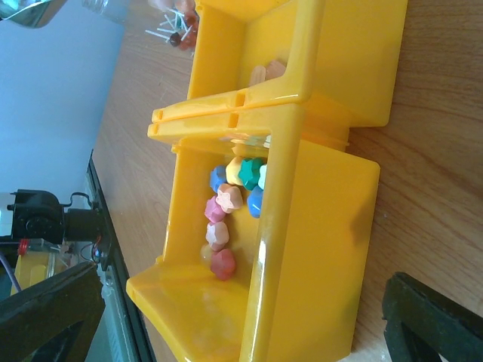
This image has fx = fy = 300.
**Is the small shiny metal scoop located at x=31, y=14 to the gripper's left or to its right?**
left

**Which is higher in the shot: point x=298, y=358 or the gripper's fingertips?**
the gripper's fingertips

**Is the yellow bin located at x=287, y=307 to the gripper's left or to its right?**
right

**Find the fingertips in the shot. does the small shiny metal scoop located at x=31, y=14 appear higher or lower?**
higher

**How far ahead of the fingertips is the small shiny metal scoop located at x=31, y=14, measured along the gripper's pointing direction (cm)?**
around 27.4 cm

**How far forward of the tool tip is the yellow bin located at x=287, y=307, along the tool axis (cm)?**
around 1.2 cm

